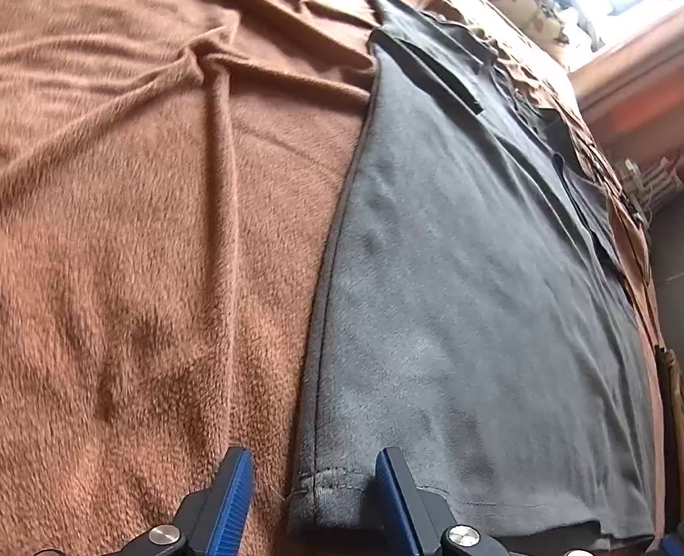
What is the distance between the camera and the brown blanket seen at (43,225)?
A: 21.9 centimeters B: 92.4 centimeters C: 45.0 centimeters D: 10.7 centimeters
=> D
What is the distance between the camera and the grey T-shirt seen at (471,290)?
A: 13.4 centimeters B: 23.2 centimeters
=> B
What is the distance between the camera and the spot at pixel (463,159)?
A: 31.5 centimeters B: 60.5 centimeters C: 16.4 centimeters
=> A
What is the distance between the camera and the spot at pixel (421,524)?
A: 13.5 centimeters B: 25.1 centimeters C: 7.3 centimeters
=> C
What is the distance between the camera and the spot at pixel (193,53)?
A: 9.5 centimeters B: 18.2 centimeters C: 4.9 centimeters D: 2.6 centimeters
=> B
